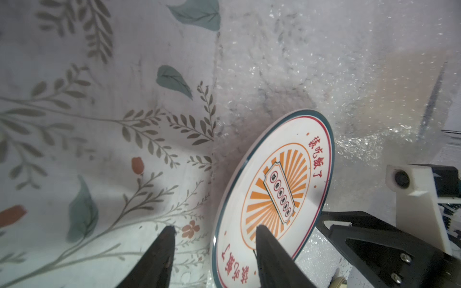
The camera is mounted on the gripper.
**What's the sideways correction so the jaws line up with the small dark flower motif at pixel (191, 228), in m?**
About 0.020 m to the left.

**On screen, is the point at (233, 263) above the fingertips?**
No.

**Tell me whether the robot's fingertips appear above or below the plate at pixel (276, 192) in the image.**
In the image, the robot's fingertips are below the plate at pixel (276, 192).

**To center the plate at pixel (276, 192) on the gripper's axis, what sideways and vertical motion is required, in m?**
Shift 0.056 m to the right and 0.024 m down.

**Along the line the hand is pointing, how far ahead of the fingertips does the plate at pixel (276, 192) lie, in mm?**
Estimated 58 mm.

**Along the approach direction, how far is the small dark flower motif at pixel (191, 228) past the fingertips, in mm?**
Approximately 13 mm.

